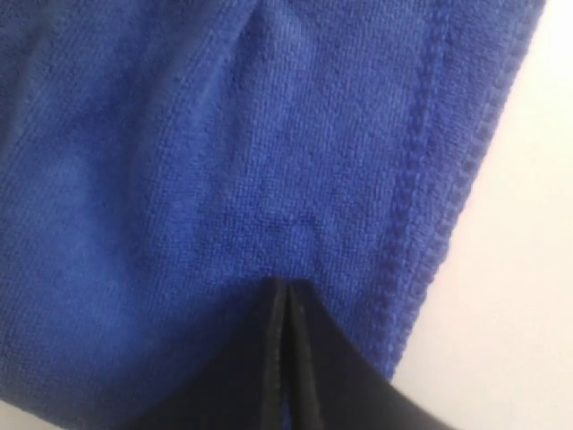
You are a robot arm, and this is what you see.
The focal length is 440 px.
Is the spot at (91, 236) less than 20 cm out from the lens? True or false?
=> true
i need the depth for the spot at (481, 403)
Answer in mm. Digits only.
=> 124
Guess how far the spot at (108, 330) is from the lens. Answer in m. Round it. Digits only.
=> 0.11
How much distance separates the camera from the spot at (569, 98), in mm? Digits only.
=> 121
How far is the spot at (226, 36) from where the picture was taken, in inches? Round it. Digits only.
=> 4
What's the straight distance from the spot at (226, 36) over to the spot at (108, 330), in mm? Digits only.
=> 79
